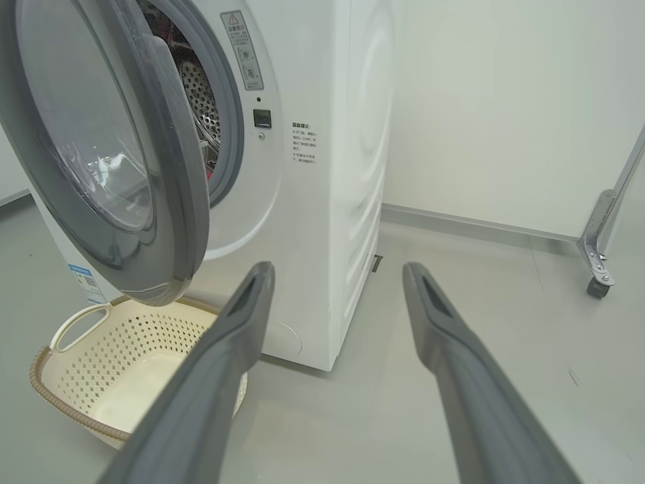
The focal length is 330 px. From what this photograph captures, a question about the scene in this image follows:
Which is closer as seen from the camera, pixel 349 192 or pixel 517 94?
pixel 349 192

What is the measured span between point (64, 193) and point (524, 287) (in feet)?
3.388

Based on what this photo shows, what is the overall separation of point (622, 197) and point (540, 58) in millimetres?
434

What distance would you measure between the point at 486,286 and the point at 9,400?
1.073m

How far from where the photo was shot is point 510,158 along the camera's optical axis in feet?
2.943

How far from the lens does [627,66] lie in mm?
718

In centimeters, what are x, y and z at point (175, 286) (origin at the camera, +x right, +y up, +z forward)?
(-16.1, -4.8, 36.7)

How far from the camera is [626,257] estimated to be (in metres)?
1.013

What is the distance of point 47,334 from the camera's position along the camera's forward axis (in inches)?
27.91

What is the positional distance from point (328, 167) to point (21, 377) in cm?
71.8

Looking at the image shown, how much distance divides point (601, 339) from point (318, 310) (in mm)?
687

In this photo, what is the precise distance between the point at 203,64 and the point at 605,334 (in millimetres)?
963

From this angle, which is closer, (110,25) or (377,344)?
(110,25)

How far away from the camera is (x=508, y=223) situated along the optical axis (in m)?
0.994

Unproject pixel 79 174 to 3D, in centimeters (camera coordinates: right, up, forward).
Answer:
(-38.2, 10.6, 53.5)

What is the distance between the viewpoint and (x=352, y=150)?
46.6 centimetres

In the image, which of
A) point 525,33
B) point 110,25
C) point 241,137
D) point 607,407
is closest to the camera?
point 110,25

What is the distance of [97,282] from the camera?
0.679 m

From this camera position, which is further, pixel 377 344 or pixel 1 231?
pixel 1 231

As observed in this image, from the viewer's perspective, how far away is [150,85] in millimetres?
244

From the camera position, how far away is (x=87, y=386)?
528 mm

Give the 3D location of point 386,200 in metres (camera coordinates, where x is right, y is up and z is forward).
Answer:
(0.205, 0.130, 1.074)

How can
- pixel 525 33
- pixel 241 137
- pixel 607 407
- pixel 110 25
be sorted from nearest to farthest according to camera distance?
1. pixel 110 25
2. pixel 241 137
3. pixel 607 407
4. pixel 525 33
